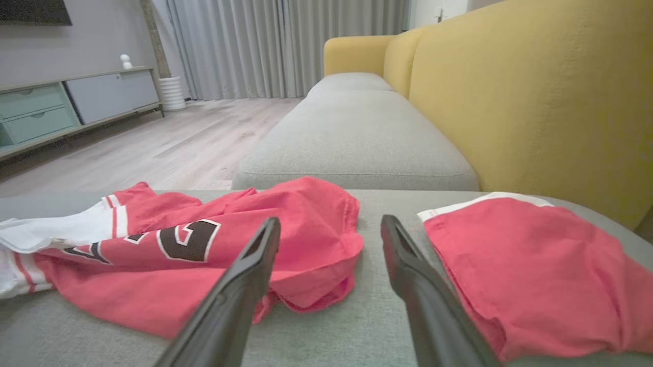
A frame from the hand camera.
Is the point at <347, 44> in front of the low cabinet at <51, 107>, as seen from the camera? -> No
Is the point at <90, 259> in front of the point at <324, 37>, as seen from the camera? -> Yes
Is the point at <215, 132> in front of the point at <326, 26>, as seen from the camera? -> Yes
